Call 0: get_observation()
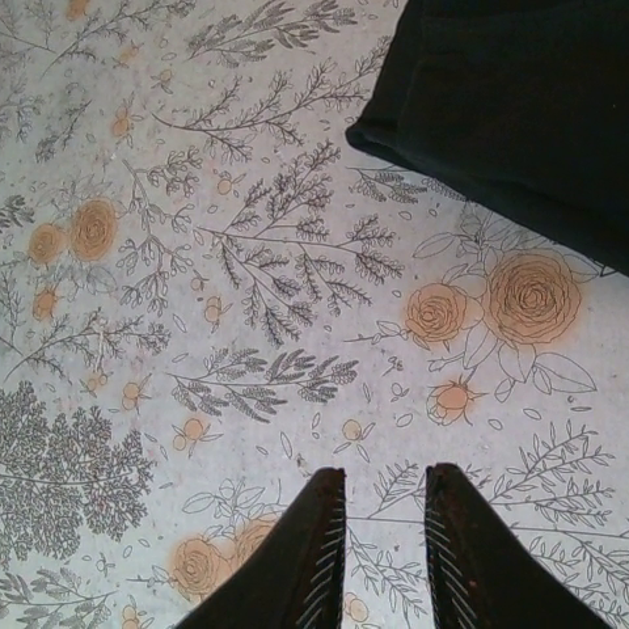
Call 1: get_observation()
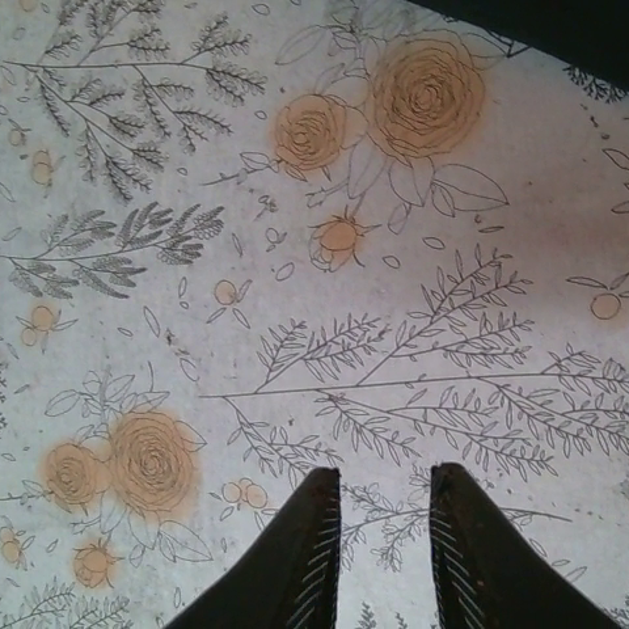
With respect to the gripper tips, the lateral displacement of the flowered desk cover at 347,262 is 1.2 cm left.
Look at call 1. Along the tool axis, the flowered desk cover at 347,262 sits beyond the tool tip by 9.5 cm.
